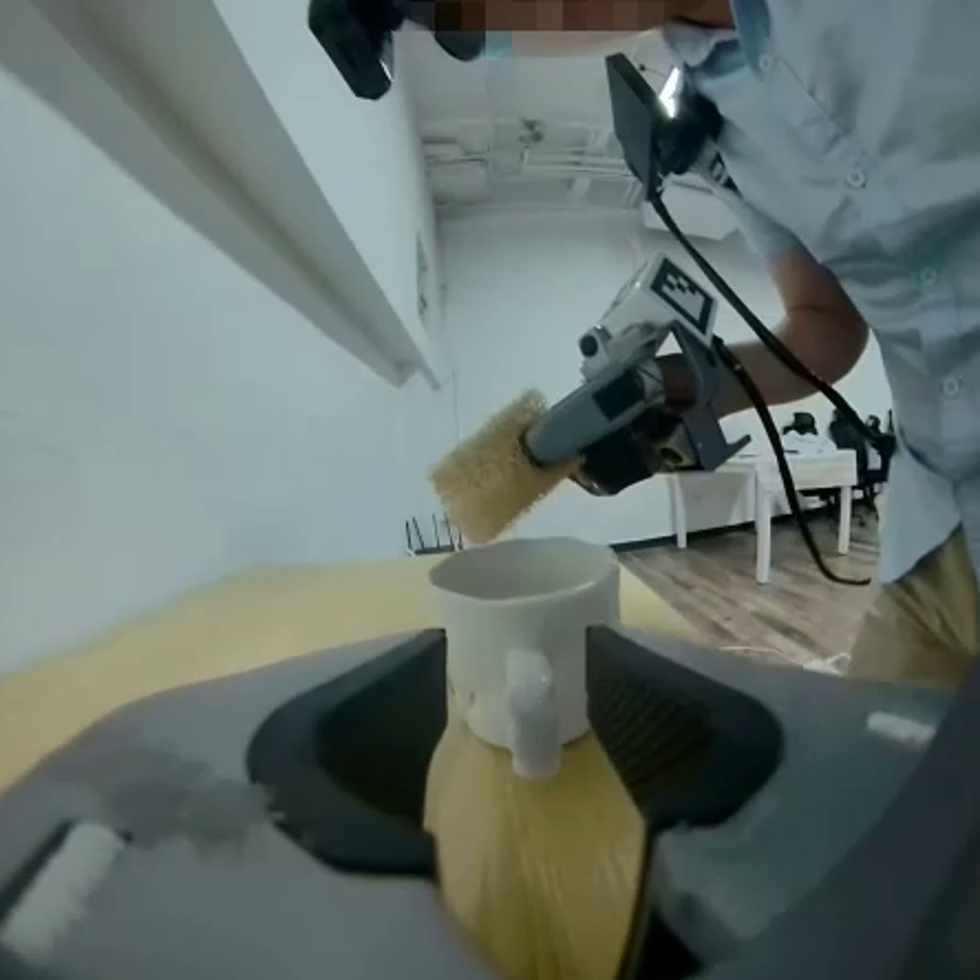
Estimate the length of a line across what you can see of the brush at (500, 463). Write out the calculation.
True span: about 5.0 cm
Edges: (475, 433), (535, 505)
Apparent span = sqrt((535 - 475)^2 + (505 - 433)^2) = 94 px
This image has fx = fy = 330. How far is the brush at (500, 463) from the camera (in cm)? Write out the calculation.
Distance from the camera = focal length * true span / apparent span = 330 * 5.0 / 94 = 17.6 cm
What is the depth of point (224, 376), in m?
0.482
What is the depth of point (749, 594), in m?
1.373
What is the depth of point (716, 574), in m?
1.678
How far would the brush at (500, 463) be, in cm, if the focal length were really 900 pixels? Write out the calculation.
Distance from the camera = focal length * true span / apparent span = 900 * 5.0 / 94 = 47.9 cm
